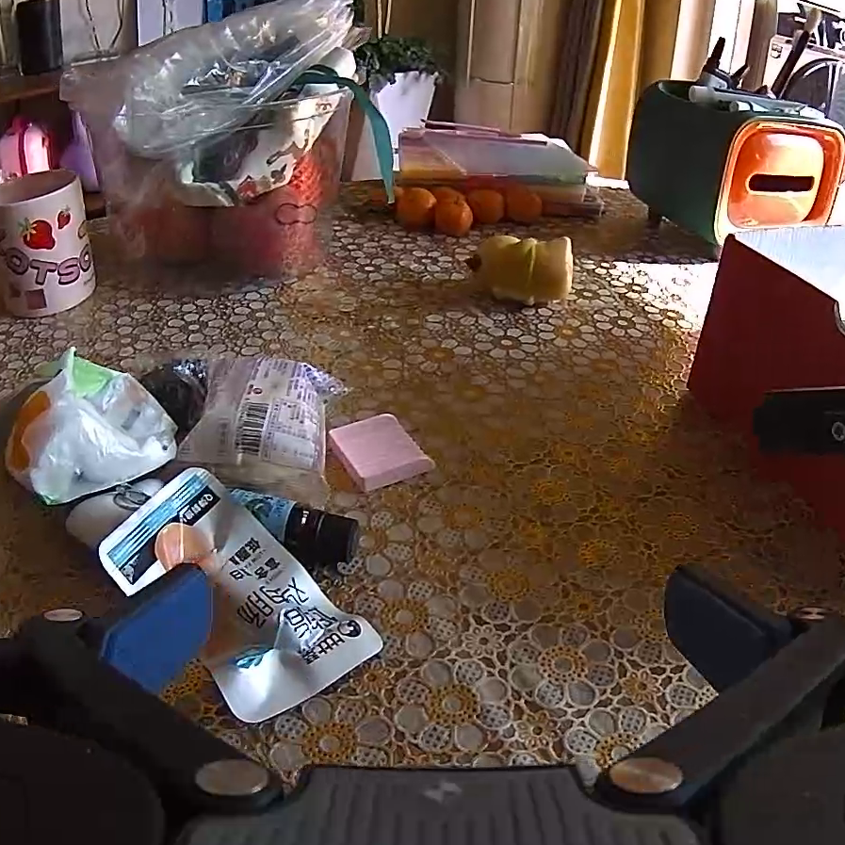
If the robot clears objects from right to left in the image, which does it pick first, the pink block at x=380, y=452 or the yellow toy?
the yellow toy
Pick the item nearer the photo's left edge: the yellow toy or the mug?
the mug
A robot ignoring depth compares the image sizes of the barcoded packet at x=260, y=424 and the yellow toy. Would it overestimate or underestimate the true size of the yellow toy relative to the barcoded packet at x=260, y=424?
underestimate
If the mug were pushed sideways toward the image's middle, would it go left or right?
right
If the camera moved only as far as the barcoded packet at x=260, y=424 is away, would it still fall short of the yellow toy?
yes
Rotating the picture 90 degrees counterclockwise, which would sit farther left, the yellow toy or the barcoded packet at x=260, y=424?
the yellow toy
